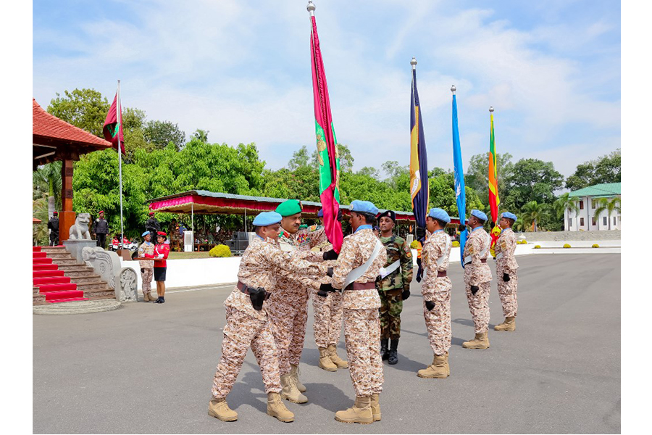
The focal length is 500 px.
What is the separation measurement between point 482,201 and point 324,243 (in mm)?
75685

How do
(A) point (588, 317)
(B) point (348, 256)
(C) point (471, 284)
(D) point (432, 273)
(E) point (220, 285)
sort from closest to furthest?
(B) point (348, 256), (D) point (432, 273), (C) point (471, 284), (A) point (588, 317), (E) point (220, 285)

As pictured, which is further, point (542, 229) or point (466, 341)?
point (542, 229)

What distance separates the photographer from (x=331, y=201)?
18.3 feet

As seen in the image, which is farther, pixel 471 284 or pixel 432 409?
pixel 471 284

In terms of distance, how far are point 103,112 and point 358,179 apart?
25.4 metres

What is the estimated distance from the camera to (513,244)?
8484mm

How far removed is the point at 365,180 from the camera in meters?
52.9

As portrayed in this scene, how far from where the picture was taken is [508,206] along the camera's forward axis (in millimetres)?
79750

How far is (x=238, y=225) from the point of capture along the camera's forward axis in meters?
31.2

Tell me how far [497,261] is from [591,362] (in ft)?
8.83

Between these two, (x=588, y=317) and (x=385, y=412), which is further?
(x=588, y=317)

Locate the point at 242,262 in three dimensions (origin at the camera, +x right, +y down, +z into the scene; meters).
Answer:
(-0.73, 0.39, 4.30)

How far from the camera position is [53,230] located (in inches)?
830

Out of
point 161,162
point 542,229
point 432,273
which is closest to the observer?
point 432,273

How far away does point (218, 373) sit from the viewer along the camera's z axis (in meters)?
4.22

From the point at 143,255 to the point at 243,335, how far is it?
346 inches

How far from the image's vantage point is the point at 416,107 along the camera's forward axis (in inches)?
348

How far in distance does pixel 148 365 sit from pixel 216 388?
2219 mm

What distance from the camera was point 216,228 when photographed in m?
32.8

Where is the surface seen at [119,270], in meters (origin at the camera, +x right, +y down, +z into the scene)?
(-5.22, 1.32, 12.52)

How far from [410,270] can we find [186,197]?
17.0 metres

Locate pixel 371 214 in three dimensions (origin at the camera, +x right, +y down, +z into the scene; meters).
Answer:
(0.41, -0.03, 4.48)
